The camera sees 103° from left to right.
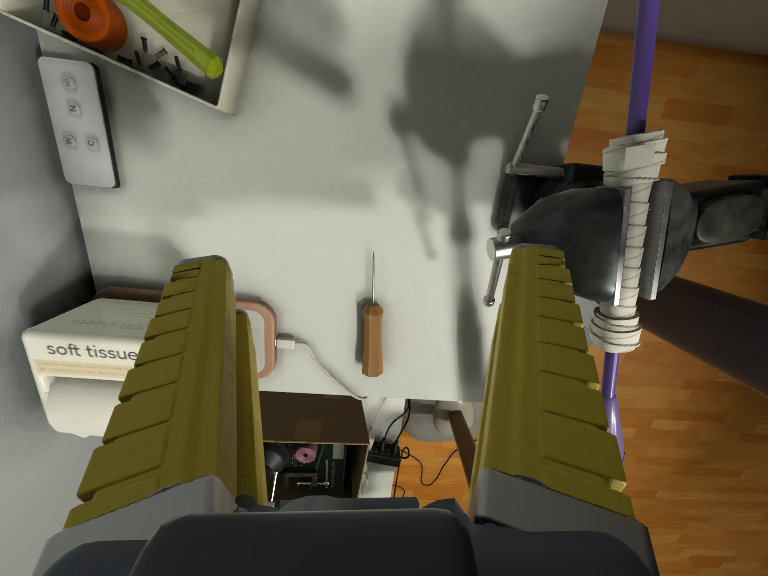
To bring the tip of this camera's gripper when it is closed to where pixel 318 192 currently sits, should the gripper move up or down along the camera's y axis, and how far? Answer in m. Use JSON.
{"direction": "up", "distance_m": 0.081}

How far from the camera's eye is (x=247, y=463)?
0.09 m

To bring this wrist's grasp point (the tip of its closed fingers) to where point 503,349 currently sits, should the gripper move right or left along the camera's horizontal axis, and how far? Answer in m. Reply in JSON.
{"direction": "right", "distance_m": 0.038}

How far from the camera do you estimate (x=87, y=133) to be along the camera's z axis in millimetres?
231

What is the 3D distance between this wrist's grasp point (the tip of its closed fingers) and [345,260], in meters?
0.14

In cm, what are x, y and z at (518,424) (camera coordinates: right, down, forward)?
(2.8, 2.8, 6.3)

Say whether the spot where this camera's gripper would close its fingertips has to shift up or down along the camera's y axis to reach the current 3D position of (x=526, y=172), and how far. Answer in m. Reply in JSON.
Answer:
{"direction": "up", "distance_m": 0.085}

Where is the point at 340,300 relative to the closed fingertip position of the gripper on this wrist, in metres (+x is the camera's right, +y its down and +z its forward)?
(-0.036, 0.012, 0.146)

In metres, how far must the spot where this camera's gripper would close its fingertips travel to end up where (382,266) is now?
0.14

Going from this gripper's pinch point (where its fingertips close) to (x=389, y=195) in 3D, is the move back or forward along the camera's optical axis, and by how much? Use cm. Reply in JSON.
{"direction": "forward", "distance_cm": 11.6}

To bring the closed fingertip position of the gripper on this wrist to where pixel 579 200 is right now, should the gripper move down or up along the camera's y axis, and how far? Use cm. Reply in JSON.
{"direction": "up", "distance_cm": 4.4}

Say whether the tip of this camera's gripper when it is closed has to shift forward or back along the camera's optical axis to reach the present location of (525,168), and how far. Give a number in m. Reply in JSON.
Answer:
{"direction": "forward", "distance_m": 0.075}

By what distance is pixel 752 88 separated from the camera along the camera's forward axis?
877 millimetres

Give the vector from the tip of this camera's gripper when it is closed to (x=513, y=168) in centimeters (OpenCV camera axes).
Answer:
(10.0, -8.7, 7.5)

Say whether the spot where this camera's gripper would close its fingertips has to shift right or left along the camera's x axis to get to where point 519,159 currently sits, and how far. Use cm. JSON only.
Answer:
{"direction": "right", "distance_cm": 10.2}

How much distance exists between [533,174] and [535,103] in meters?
0.05

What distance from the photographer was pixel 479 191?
0.868 feet

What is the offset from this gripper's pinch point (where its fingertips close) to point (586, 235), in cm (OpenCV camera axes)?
(10.7, -2.6, 0.5)
